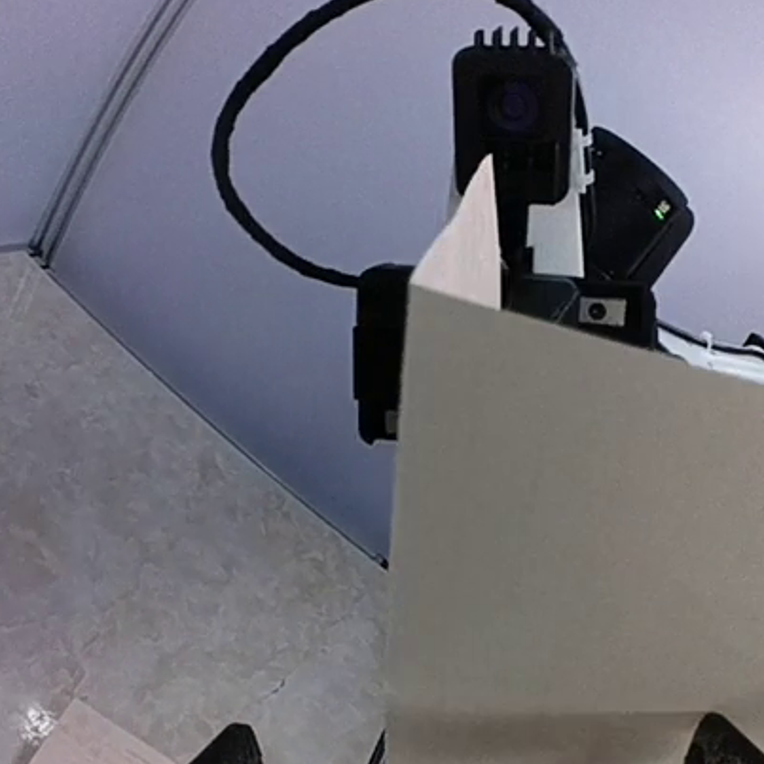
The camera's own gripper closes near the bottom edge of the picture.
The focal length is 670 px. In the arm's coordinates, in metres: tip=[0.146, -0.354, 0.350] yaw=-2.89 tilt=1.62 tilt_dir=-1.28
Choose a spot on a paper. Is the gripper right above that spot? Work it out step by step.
Paper: at (643, 541)
Spot straight below the gripper: (474, 755)
Gap right in the image ≈ -0.007 m, ignoring height (the point only appears right of the landing spot because of the viewpoint)
Gap up in the image ≈ 0.002 m
Image right, in the arm's axes = (cos(yaw), sin(yaw)) = (cos(-2.89), sin(-2.89)) = (-0.969, -0.249)
Image up, in the arm's axes = (-sin(yaw), cos(yaw)) = (0.249, -0.969)
Move = gap right × image right + gap up × image up = -0.007 × (-0.969, -0.249) + 0.002 × (0.249, -0.969) = (0.007, 0.000) m
Goal = tip + move = (0.146, -0.354) + (0.007, 0.000) = (0.153, -0.354) m
Length of the move = √(0.007² + 0.000²) = 0.007 m
Lined up (within 0.02 m)? 0.007 < 0.02, so yes
